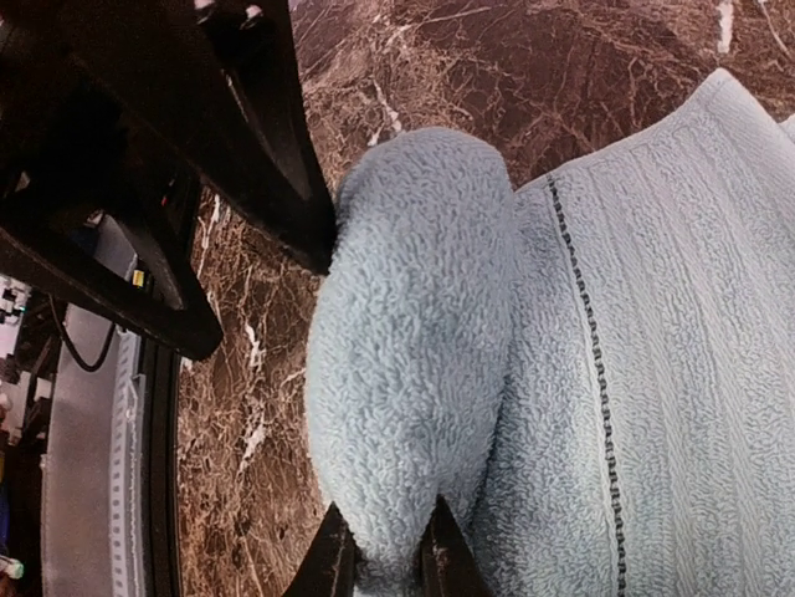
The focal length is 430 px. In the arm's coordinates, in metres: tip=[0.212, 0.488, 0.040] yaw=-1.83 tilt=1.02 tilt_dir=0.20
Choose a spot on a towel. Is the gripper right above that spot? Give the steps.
Towel: pixel (562, 355)
Going straight down, the gripper lands at: (387, 515)
Gap right in the image ≈ 0.042 m
Gap up in the image ≈ 0.036 m
Image right, in the arm's axes = (cos(yaw), sin(yaw)) = (cos(-1.83), sin(-1.83)) = (-0.256, -0.967)
Image up, in the arm's axes = (-sin(yaw), cos(yaw)) = (0.967, -0.256)
Move = gap right × image right + gap up × image up = 0.042 × (-0.256, -0.967) + 0.036 × (0.967, -0.256) = (0.024, -0.050) m
Target = tip + move = (0.212, 0.488) + (0.024, -0.050) = (0.236, 0.438) m
Length of the move = √(0.024² + (-0.050)²) = 0.055 m
Lined up (within 0.02 m)? 0.055 ≥ 0.02, so no
